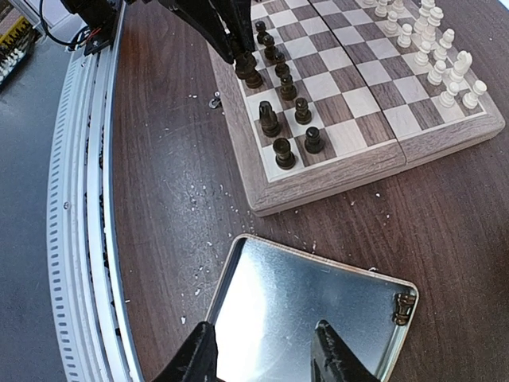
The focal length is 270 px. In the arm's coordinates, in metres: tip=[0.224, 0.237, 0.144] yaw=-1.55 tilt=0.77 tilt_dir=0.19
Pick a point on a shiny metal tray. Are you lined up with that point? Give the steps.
Shiny metal tray: at (276, 290)
Spot straight below the gripper: (288, 305)
Error right in the picture ≈ -0.010 m
Error up in the picture ≈ 0.014 m
Picture right, in the arm's axes = (cos(yaw), sin(yaw)) = (cos(-1.55), sin(-1.55)) = (0.021, -1.000)
Picture up, in the arm's axes = (-sin(yaw), cos(yaw)) = (1.000, 0.021)
Move = error right × picture right + error up × picture up = -0.010 × (0.021, -1.000) + 0.014 × (1.000, 0.021) = (0.014, 0.010) m
Target = tip + move = (0.224, 0.237) + (0.014, 0.010) = (0.238, 0.247) m
Distance to move = √(0.014² + 0.010²) = 0.017 m
Lined up (within 0.02 m)? 0.017 < 0.02, so yes
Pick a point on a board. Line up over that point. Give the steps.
Board: at (380, 118)
Spot straight below the gripper: (288, 305)
Error right in the picture ≈ 0.096 m
Error up in the picture ≈ 0.155 m
Picture right, in the arm's axes = (cos(yaw), sin(yaw)) = (cos(-1.55), sin(-1.55)) = (0.021, -1.000)
Picture up, in the arm's axes = (-sin(yaw), cos(yaw)) = (1.000, 0.021)
Move = error right × picture right + error up × picture up = 0.096 × (0.021, -1.000) + 0.155 × (1.000, 0.021) = (0.157, -0.093) m
Target = tip + move = (0.224, 0.237) + (0.157, -0.093) = (0.381, 0.144) m
Distance to move = √(0.157² + (-0.093)²) = 0.182 m
Already lined up (within 0.02 m)? 0.182 ≥ 0.02, so no
